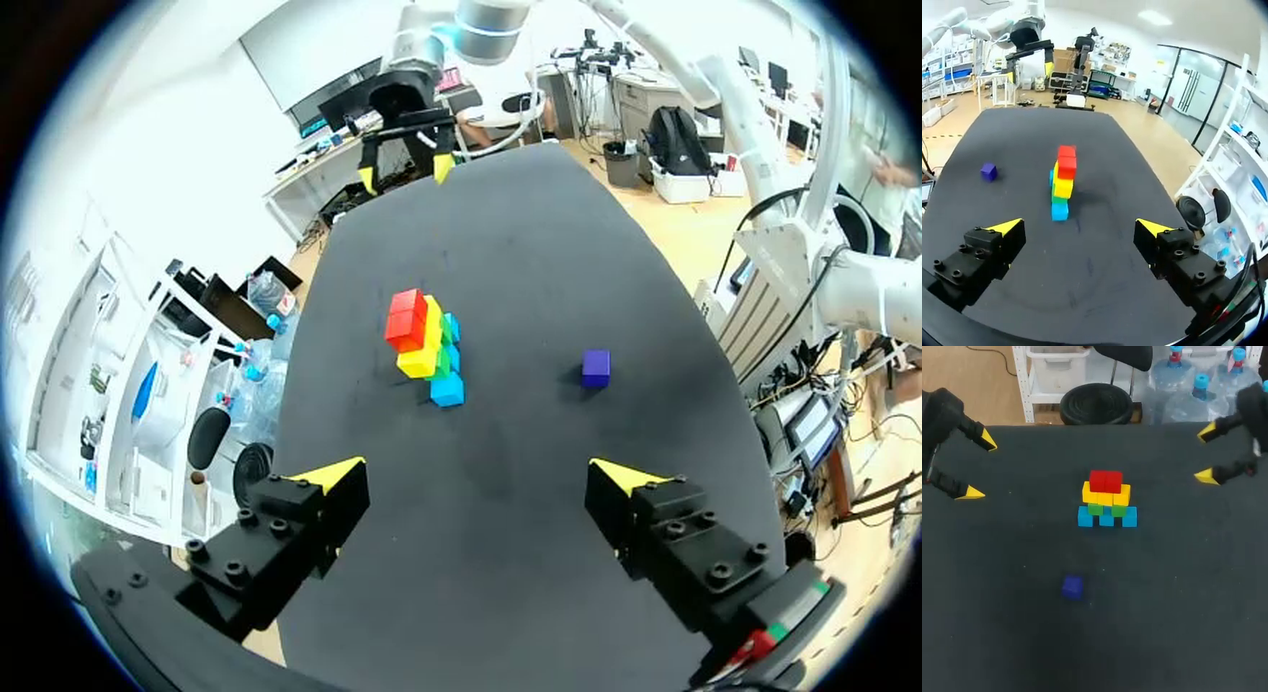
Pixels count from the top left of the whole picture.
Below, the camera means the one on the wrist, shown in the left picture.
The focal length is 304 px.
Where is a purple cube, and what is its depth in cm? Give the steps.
Pixel: (598, 368)
Opposite edges: (594, 348), (594, 389)
Size in pixels = 389 − 348 = 41 px
Actual size ≈ 4.3 cm
Depth = focal length × actual size ÷ size in pixels = 304 × 4.3 ÷ 41 = 31.9 cm
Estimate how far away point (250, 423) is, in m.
1.059
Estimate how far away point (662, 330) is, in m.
0.328
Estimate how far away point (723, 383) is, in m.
0.268
